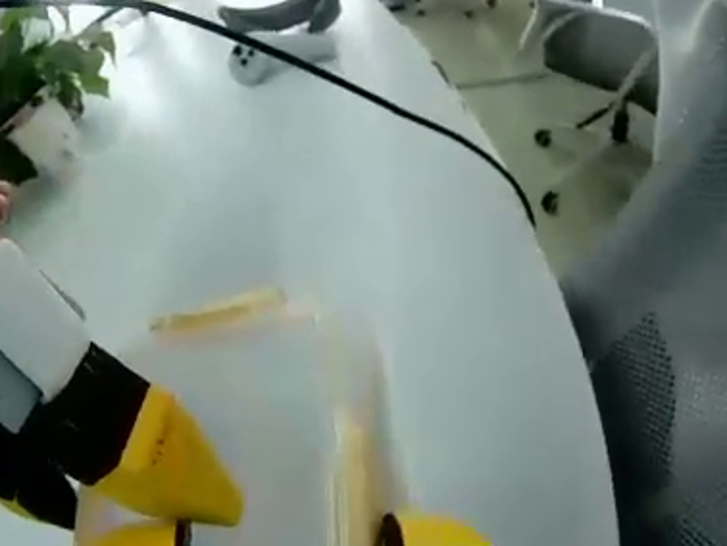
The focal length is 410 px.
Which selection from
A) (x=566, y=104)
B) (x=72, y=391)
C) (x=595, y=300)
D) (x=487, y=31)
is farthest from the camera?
(x=487, y=31)

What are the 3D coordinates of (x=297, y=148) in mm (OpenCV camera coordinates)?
(-54, -109, 342)

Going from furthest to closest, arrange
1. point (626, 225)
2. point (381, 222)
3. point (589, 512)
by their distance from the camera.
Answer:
point (381, 222), point (626, 225), point (589, 512)

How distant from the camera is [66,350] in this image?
0.206 feet

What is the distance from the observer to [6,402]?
5.7cm

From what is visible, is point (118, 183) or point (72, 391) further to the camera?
point (118, 183)

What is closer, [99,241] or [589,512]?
[589,512]

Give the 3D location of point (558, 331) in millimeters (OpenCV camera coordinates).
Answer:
(107, 28, 201)

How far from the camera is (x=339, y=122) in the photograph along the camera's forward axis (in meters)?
0.353

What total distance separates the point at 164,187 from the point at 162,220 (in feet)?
0.170

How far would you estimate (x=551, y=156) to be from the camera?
1.297 metres

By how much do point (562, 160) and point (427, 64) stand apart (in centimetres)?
110.1

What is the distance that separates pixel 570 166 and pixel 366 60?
1.097m

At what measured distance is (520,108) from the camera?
4.887ft

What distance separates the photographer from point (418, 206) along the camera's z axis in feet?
0.891

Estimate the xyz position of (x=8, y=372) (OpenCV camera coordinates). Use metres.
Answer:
(-0.069, 0.017, 0.056)

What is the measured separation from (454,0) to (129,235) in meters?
2.930

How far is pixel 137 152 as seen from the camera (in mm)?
432

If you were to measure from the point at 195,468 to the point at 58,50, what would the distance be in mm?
623

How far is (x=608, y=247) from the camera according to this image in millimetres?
192

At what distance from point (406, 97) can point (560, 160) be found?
1150mm

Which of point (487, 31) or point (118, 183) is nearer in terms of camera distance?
point (118, 183)

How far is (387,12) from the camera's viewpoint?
519mm
